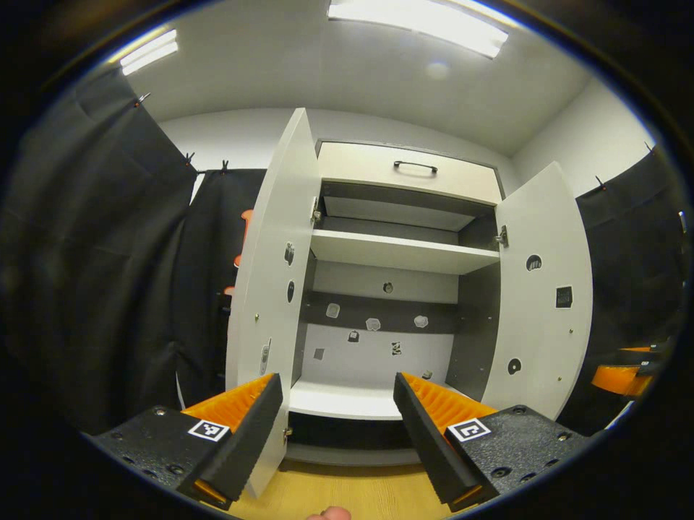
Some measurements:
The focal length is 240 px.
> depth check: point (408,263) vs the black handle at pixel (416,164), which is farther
point (408,263)
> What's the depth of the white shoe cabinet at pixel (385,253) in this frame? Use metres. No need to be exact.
0.59 m
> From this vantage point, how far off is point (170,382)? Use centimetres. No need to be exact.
65 cm
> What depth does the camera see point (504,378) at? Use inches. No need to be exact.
14 in
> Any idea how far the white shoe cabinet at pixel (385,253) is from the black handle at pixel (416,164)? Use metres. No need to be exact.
0.29 m
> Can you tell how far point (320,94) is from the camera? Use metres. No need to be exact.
1.61 m
